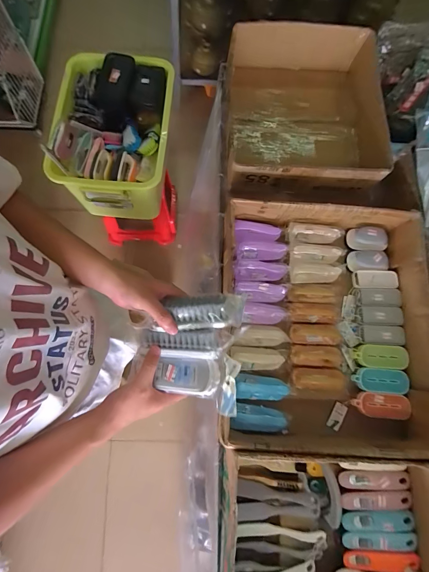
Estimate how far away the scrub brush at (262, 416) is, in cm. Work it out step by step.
Edge pixels: (230, 418), (288, 426)
Actual size across the line of sight ≈ 14.0 cm
Size in pixels = √((288 - 230)² + (426 - 418)²) = 59 px
Focal length ≈ 290 px
Distance from the camera = focal length × actual size / size in pixels = 290 × 14.0 / 59 = 68.8 cm
